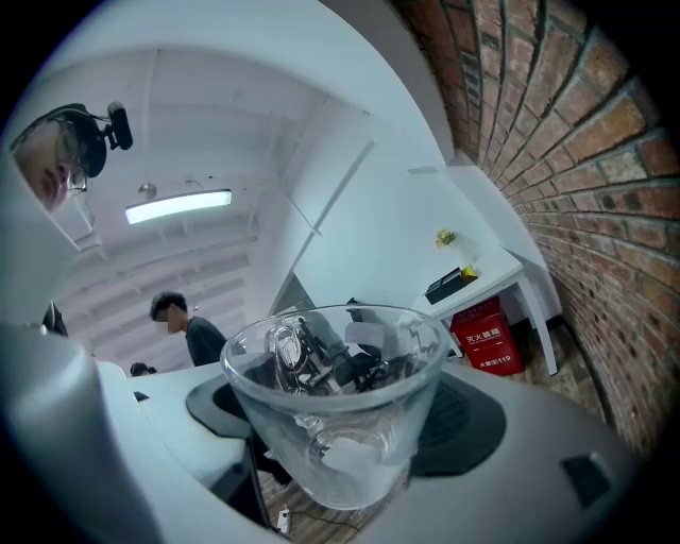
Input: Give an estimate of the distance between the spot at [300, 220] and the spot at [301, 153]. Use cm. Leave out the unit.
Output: 83
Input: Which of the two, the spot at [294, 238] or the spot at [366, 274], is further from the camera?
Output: spot at [294, 238]
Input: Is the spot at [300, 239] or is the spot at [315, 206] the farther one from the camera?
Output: spot at [300, 239]
